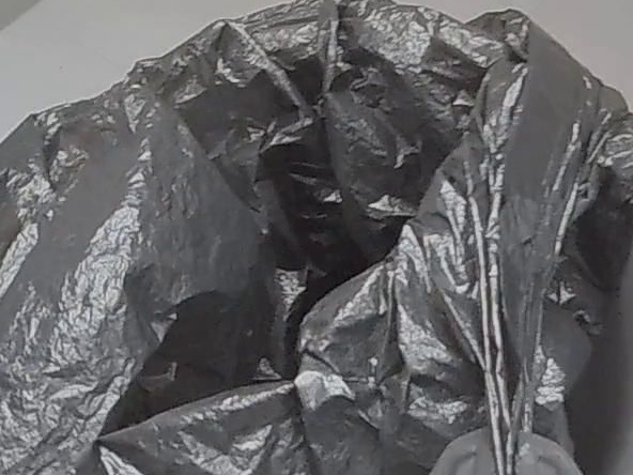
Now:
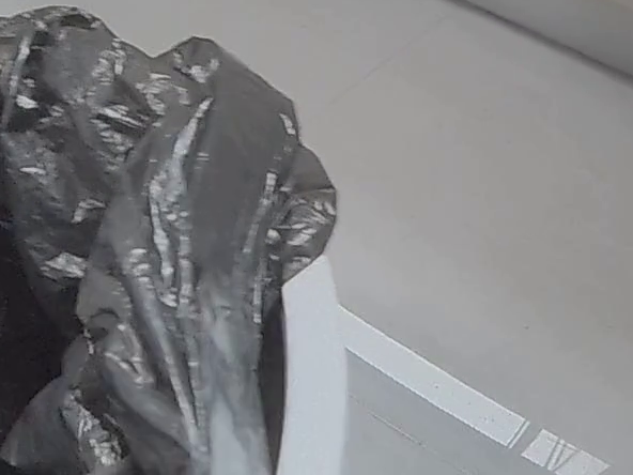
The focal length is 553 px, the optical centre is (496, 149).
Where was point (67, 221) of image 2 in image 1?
[389, 167]
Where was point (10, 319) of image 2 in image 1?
[311, 274]
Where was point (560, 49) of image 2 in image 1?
out of view
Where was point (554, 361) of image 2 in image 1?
out of view
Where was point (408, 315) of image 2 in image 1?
hidden
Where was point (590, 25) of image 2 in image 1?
out of view
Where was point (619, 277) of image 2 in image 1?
out of view
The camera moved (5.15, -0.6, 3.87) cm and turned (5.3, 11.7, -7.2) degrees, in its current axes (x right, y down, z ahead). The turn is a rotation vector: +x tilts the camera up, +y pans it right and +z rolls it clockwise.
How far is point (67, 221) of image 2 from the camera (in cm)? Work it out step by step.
In image 1: (389, 167)
Lens distortion: too large to triangulate
Depth by eye: about 13.9 cm
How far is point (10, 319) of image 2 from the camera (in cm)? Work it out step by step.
In image 1: (311, 274)
Lens distortion: too large to triangulate
Depth by eye: about 15.7 cm
